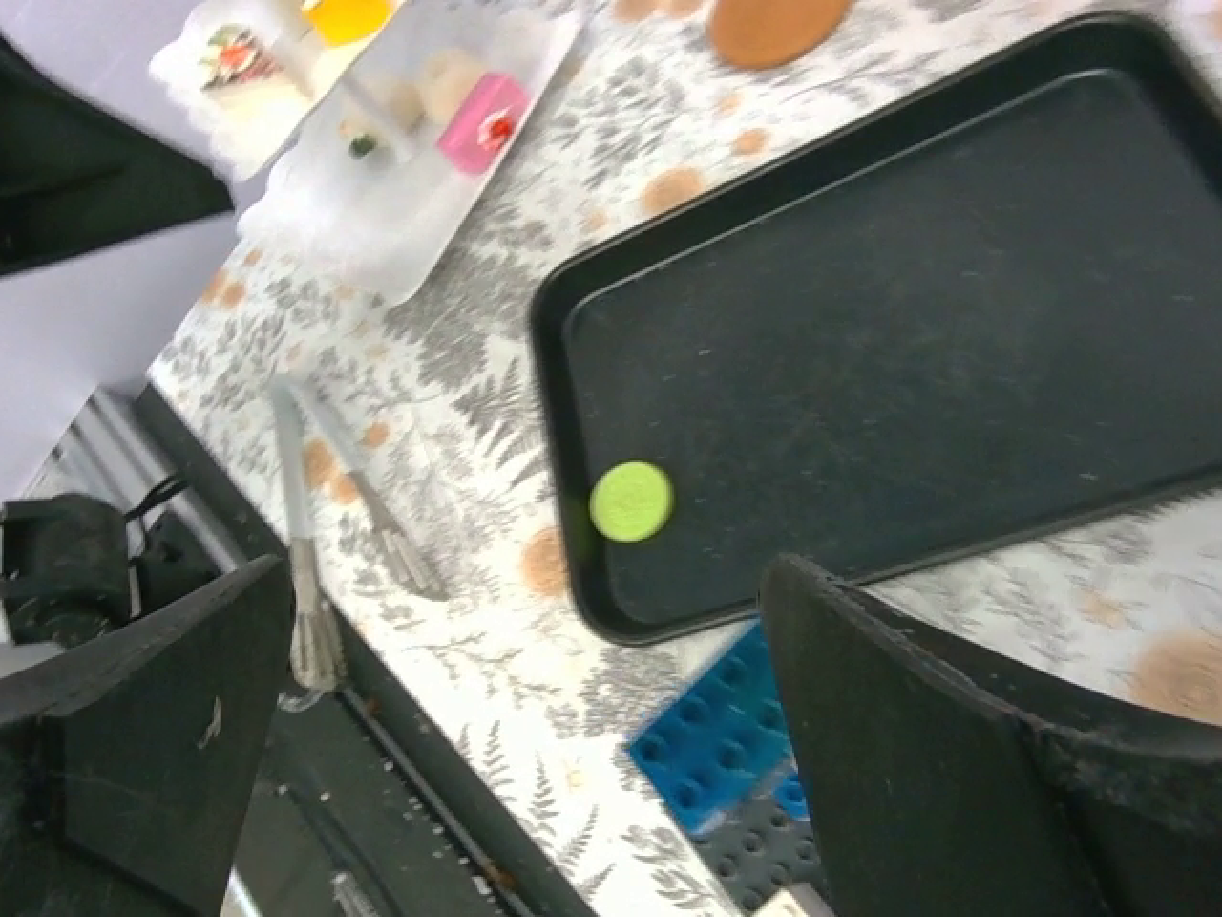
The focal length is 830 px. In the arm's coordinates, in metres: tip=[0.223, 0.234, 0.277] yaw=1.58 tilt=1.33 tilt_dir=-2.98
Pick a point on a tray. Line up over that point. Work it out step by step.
Tray: at (965, 339)
Spot straight below the gripper: (721, 663)
Error right in the picture ~ 0.083 m
Error up in the picture ~ 0.170 m
Picture right, in the arm's axes = (cos(yaw), sin(yaw)) = (cos(1.58), sin(1.58)) = (-0.009, 1.000)
Picture up, in the arm's axes = (-sin(yaw), cos(yaw)) = (-1.000, -0.009)
Move = error right * picture right + error up * picture up = 0.083 * (-0.009, 1.000) + 0.170 * (-1.000, -0.009) = (-0.171, 0.081) m
Goal = tip + move = (0.223, 0.234) + (-0.171, 0.081) = (0.052, 0.315) m
Length of the move = sqrt((-0.171)**2 + 0.081**2) = 0.189 m
Lined up before moving (within 0.02 m)? 0.189 >= 0.02, so no
